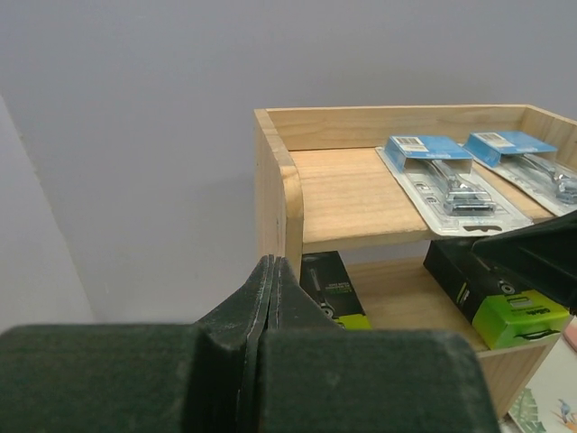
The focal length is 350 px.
| the shelf board at pixel (357,207) approach-axis distance ahead of gripper (metres) | 0.148 |
| gripper lateral delta to the shelf board at pixel (357,207) (metres) | 0.071 to the right |
